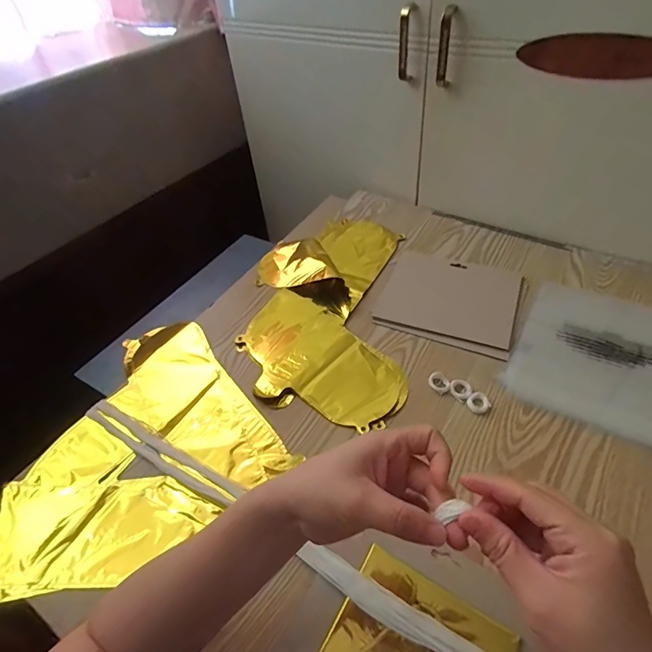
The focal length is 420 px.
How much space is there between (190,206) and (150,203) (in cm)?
10.5

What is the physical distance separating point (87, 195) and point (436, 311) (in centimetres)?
79.8

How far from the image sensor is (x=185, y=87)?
94.0 centimetres

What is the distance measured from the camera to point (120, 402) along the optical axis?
0.558 meters

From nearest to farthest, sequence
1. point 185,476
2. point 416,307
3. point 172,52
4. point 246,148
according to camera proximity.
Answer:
point 185,476
point 416,307
point 172,52
point 246,148

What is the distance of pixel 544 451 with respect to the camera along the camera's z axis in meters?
0.471

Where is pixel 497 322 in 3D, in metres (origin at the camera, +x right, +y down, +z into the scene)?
(0.246, -0.004, 0.605)

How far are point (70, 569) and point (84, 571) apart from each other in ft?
0.046

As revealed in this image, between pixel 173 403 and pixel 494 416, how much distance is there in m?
0.405

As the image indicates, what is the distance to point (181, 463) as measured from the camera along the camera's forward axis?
494mm

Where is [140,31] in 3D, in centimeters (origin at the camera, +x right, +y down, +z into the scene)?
(-46.4, -73.6, 105.8)

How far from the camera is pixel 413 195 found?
82.4 cm

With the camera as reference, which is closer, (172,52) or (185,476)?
(185,476)

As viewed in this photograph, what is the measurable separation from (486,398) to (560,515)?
318 mm

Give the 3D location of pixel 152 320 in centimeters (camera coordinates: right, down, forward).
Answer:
(-29.0, -0.8, 70.7)

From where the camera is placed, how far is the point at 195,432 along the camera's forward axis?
52.1 cm

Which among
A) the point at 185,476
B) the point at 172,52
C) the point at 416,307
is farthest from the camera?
the point at 172,52

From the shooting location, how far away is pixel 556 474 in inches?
17.80

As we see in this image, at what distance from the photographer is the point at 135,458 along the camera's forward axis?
503 mm

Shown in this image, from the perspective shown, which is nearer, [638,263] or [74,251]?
[638,263]

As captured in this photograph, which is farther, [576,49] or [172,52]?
[172,52]

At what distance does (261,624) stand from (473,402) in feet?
1.062

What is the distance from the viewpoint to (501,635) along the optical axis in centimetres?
35.8
